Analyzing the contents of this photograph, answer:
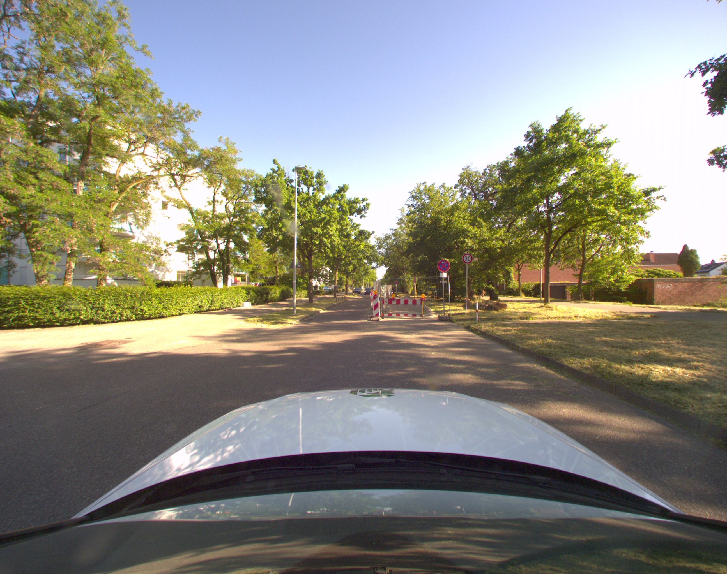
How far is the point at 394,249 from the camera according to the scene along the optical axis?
46761 millimetres

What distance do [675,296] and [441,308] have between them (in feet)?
66.1

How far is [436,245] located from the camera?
64.6 feet

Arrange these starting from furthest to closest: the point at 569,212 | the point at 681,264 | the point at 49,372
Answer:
1. the point at 681,264
2. the point at 569,212
3. the point at 49,372

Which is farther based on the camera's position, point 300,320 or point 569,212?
point 569,212

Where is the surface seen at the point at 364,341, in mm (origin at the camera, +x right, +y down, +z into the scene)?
(-107, 1598, 7832)

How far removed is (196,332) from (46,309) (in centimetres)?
588

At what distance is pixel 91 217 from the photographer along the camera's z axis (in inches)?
542

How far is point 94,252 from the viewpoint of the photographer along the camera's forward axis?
1531 centimetres

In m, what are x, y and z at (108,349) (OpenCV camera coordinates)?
(-7.12, 1.75, 7.46)

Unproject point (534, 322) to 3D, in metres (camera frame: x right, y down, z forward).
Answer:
(6.12, 1.35, 10.04)

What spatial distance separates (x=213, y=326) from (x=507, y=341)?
1111 cm

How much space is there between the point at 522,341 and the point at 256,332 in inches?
350

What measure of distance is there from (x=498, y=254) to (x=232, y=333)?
740 inches

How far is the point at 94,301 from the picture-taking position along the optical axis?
11038 millimetres

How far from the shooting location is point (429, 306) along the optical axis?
64.6 ft

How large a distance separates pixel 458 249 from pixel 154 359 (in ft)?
66.1

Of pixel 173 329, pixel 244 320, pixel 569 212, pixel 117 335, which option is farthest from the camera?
pixel 569 212

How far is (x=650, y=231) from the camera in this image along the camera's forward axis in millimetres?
19725

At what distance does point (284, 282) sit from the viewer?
1423 inches

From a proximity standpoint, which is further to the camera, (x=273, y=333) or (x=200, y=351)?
(x=273, y=333)

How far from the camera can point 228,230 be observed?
81.0ft

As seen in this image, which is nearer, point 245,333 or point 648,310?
point 245,333
